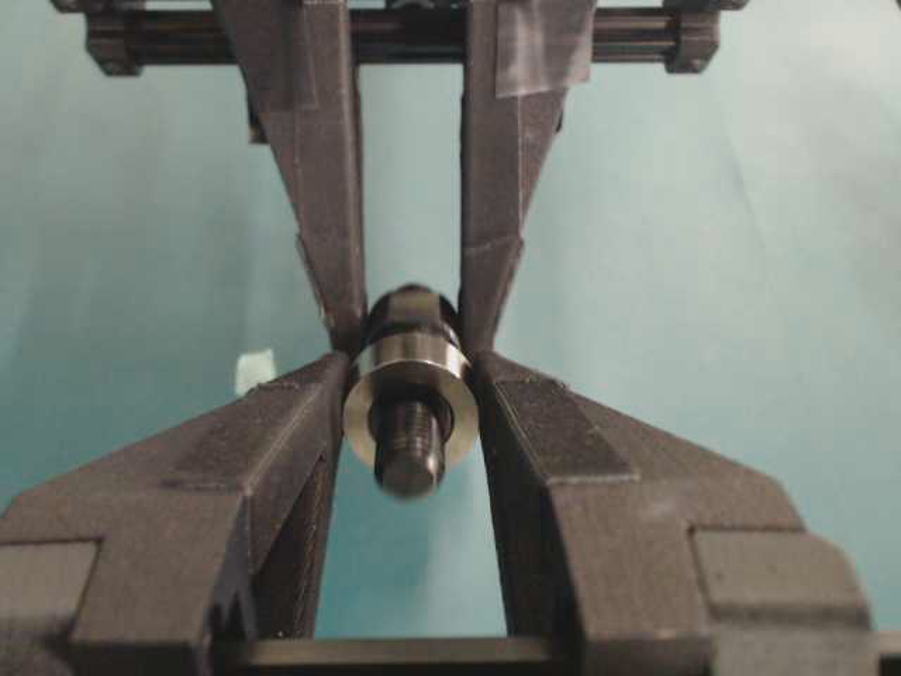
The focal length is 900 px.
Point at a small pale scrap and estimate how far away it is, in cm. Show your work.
Position in the image: (255, 369)
Edge pixels: (234, 376), (276, 368)
Apparent size = √((276 - 234)² + (376 - 368)²) = 43 px
True size ≈ 1.3 cm
Depth = focal length · true size / apparent size = 900 · 1.3 / 43 = 27.2 cm
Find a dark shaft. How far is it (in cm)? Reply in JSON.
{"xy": [410, 448], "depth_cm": 15.1}
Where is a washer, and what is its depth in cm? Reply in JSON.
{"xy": [365, 407], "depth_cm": 16.3}
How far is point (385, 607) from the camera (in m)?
0.238
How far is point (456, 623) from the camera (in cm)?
23.9
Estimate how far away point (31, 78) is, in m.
0.340
